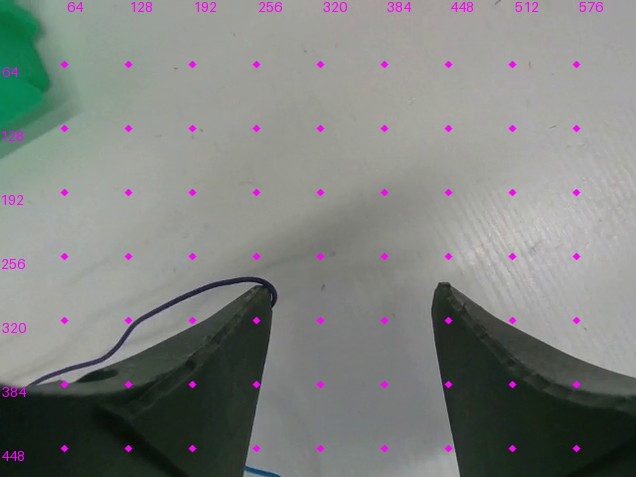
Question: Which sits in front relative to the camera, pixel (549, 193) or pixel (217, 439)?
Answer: pixel (217, 439)

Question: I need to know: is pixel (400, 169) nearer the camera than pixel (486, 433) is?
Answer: no

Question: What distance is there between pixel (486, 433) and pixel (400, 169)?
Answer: 0.137 m

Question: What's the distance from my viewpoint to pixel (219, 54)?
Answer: 0.227 m

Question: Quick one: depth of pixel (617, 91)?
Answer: 0.181 m

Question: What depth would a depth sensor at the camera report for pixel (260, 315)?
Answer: 0.132 m

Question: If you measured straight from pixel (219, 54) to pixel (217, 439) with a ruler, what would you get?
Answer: 0.196 m

